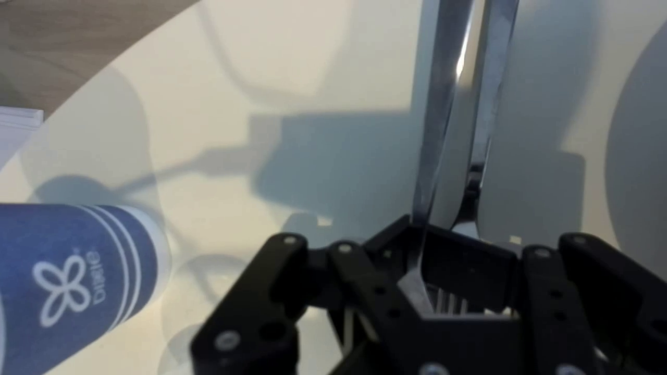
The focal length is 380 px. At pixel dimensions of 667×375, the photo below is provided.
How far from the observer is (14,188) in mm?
241

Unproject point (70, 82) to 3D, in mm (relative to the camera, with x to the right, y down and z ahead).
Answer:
(-841, -336, 1210)

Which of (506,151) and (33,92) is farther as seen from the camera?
(33,92)

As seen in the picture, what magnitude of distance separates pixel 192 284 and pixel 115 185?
0.073 metres

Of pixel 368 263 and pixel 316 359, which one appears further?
pixel 316 359

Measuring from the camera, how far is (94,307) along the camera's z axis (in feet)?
0.513

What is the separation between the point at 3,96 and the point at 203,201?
1.531 metres

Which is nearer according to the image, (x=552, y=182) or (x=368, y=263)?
(x=368, y=263)

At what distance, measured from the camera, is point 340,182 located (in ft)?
0.616

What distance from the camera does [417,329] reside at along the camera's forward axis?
3.22 inches

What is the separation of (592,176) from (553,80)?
4.4 centimetres

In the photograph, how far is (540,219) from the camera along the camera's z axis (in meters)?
0.166

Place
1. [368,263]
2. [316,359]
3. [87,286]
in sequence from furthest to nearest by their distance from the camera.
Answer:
[316,359] > [87,286] > [368,263]

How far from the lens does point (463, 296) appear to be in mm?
131

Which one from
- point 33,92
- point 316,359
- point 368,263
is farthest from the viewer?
point 33,92

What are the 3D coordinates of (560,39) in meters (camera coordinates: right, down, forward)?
(0.094, -0.063, 0.161)

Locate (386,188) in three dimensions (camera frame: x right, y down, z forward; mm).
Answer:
(24, 0, 182)

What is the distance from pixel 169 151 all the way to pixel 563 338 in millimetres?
199

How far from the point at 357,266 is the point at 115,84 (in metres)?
0.188

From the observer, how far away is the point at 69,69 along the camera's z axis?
3.964ft

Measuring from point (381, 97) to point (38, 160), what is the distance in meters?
0.213

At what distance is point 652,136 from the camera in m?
0.154

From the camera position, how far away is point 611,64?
156mm
